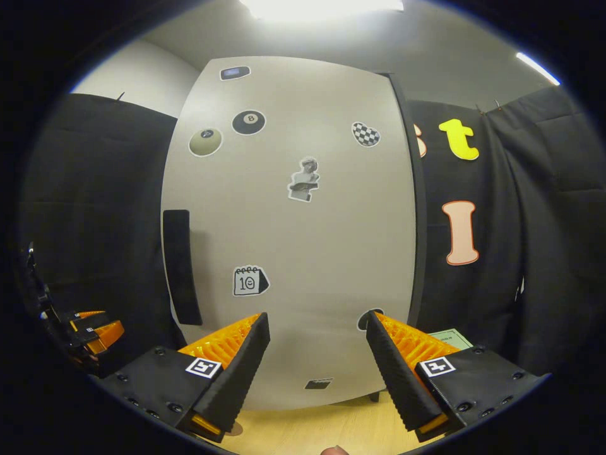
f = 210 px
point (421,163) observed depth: 27 cm
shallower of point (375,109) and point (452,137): point (375,109)
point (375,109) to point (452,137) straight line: 78 cm
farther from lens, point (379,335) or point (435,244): point (435,244)
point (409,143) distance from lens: 27 cm
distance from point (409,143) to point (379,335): 32 cm
